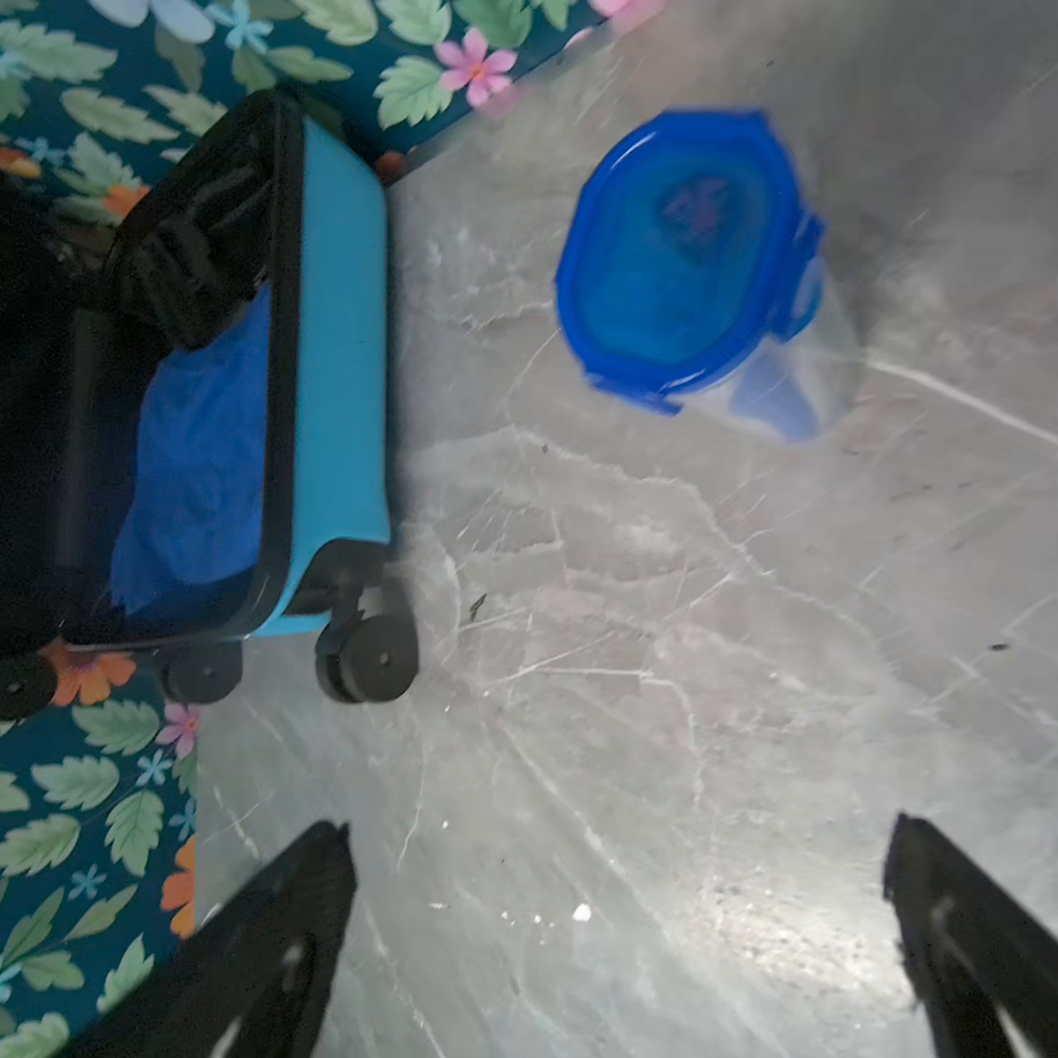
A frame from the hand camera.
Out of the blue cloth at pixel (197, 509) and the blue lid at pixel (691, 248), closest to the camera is the blue lid.
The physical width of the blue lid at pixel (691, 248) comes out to 8.2 cm.
